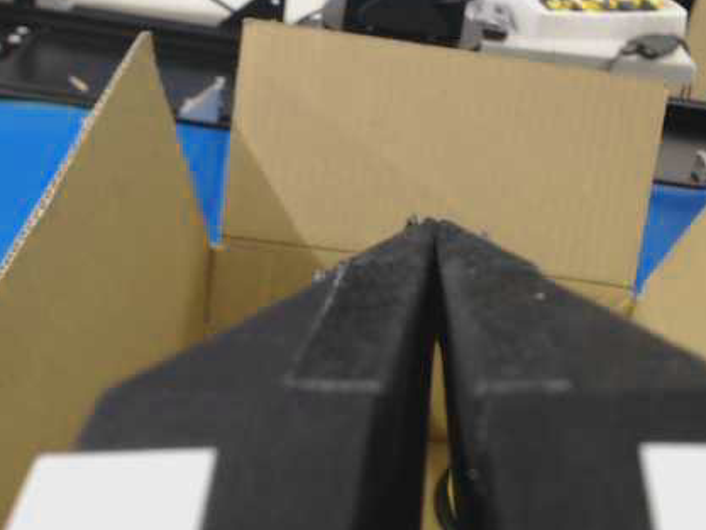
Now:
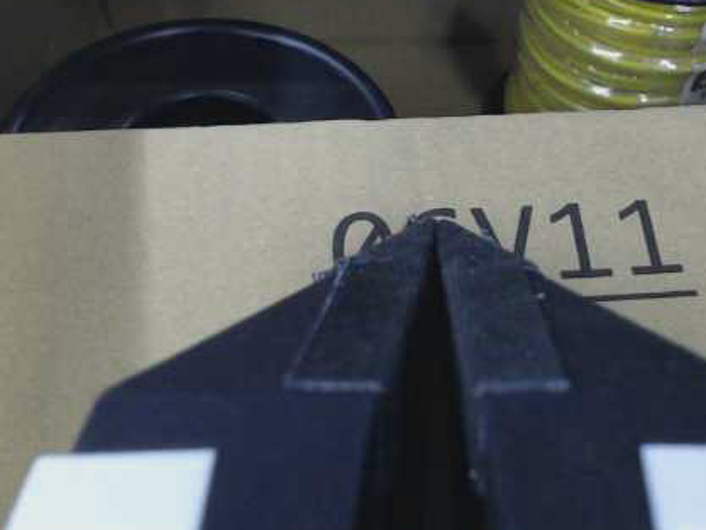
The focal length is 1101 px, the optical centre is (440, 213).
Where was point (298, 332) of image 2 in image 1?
on the gripper
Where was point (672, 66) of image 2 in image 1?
hidden
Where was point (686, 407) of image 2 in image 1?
on the gripper
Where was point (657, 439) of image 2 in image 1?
on the gripper
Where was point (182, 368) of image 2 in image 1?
on the gripper
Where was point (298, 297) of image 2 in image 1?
on the gripper
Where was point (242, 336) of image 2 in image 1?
on the gripper
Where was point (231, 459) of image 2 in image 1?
on the gripper
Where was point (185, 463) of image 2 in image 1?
on the gripper
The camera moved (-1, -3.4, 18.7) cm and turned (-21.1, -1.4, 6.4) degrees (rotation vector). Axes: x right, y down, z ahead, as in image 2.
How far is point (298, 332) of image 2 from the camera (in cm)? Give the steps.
Match in image 1: it moves with the camera, so can't triangulate
Estimated depth ≈ 11.2 cm
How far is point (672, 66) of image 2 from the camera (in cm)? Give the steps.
Match in image 1: hidden, so can't triangulate
Estimated depth ≈ 23.6 cm
